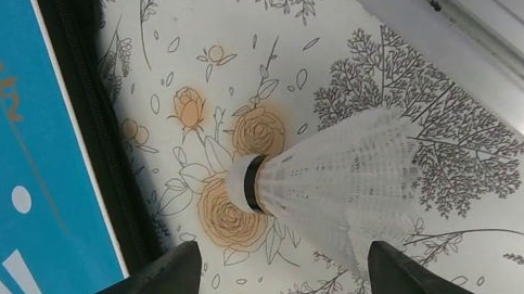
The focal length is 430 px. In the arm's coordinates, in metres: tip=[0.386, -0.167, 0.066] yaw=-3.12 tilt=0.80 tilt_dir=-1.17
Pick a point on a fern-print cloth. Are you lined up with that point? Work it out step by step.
Fern-print cloth: pixel (234, 52)
Going straight down, the gripper lands at: (308, 235)
Offset right in the picture ≈ -0.041 m
Offset up in the picture ≈ 0.080 m
Picture right, in the arm's axes = (cos(yaw), sin(yaw)) = (cos(-3.12), sin(-3.12)) = (-1.000, -0.022)
Picture up, in the arm's axes = (-sin(yaw), cos(yaw)) = (0.022, -1.000)
Move = offset right · picture right + offset up · picture up = -0.041 · (-1.000, -0.022) + 0.080 · (0.022, -1.000) = (0.043, -0.079) m
Target = tip + move = (0.386, -0.167) + (0.043, -0.079) = (0.429, -0.246) m
Distance to move = √(0.043² + (-0.079)²) = 0.090 m
Lined up (within 0.02 m)? 0.090 ≥ 0.02, so no
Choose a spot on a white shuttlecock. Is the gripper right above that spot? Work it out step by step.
White shuttlecock: pixel (341, 188)
Going straight down, the gripper lands at: (308, 235)
Offset right in the picture ≈ 0.013 m
Offset up in the picture ≈ 0.020 m
Picture right, in the arm's axes = (cos(yaw), sin(yaw)) = (cos(-3.12), sin(-3.12)) = (-1.000, -0.022)
Picture up, in the arm's axes = (-sin(yaw), cos(yaw)) = (0.022, -1.000)
Move = offset right · picture right + offset up · picture up = 0.013 · (-1.000, -0.022) + 0.020 · (0.022, -1.000) = (-0.013, -0.020) m
Target = tip + move = (0.386, -0.167) + (-0.013, -0.020) = (0.373, -0.187) m
Distance to move = √((-0.013)² + (-0.020)²) = 0.024 m
Lined up (within 0.02 m)? 0.024 ≥ 0.02, so no
